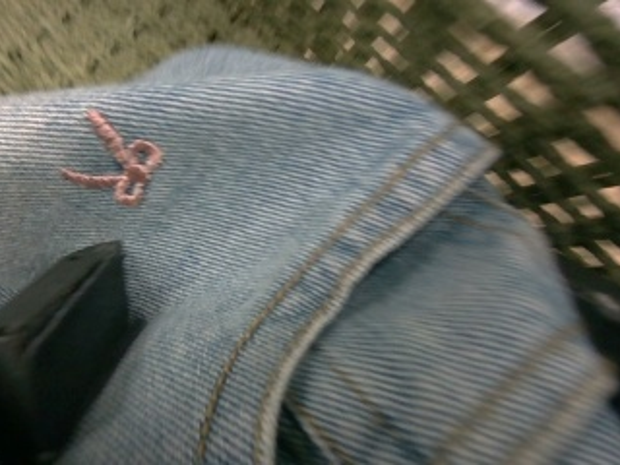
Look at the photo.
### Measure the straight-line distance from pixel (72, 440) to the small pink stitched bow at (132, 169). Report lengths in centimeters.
approx. 5.1 centimeters

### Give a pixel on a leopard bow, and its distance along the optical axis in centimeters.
not in frame

